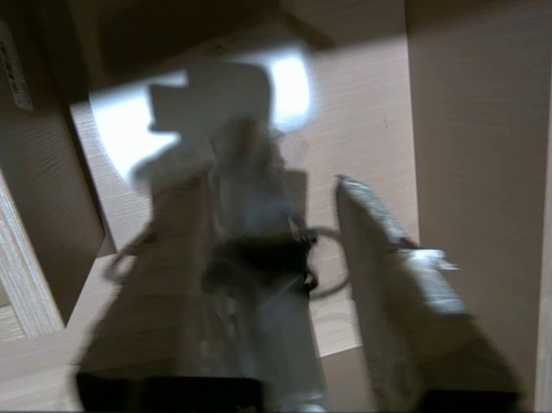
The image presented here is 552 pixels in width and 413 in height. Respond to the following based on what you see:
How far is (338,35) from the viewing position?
28.5 centimetres

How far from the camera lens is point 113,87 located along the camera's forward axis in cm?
26.3

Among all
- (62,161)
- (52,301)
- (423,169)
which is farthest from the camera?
(423,169)

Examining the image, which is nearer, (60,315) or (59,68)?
(60,315)

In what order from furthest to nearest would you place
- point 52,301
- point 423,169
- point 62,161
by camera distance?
point 423,169
point 62,161
point 52,301

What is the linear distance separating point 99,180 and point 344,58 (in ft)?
0.647

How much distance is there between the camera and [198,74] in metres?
0.270

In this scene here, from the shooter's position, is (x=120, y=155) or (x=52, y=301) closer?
(x=52, y=301)

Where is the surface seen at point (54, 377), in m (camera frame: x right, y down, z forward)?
(-0.179, 0.139, 0.302)

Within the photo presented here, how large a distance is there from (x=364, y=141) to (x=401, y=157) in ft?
0.114

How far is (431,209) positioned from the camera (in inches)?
12.51

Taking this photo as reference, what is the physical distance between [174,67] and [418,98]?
17.8 centimetres

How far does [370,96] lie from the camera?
302mm

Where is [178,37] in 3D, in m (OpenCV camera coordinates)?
(-0.066, -0.113, 0.263)

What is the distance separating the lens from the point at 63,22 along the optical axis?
24.6cm

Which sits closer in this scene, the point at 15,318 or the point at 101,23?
the point at 15,318

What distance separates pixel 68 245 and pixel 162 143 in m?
0.099

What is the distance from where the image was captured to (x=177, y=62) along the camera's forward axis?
10.48 inches

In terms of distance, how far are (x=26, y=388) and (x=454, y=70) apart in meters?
0.392

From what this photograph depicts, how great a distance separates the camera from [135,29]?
0.839ft

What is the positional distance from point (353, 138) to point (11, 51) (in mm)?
229

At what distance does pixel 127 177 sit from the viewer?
281 mm

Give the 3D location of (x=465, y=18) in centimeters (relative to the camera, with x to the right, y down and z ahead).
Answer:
(11.1, -11.2, 24.6)
